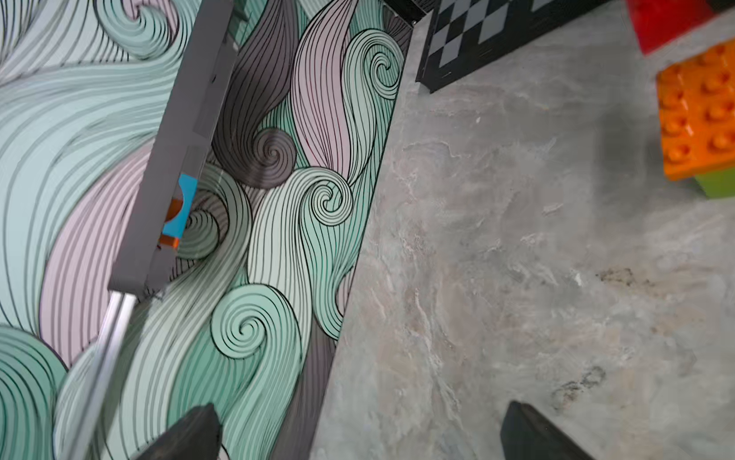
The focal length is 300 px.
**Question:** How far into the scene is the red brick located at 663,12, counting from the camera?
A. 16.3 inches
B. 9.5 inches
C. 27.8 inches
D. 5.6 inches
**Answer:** D

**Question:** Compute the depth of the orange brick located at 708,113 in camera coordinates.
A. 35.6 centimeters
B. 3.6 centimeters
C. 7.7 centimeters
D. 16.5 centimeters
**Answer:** D

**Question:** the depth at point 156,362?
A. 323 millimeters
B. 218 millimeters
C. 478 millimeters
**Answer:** C

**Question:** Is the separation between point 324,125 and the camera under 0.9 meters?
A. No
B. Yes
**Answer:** B

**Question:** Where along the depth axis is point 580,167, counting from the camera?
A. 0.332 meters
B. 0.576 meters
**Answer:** A

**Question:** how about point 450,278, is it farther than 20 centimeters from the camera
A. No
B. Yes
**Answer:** B

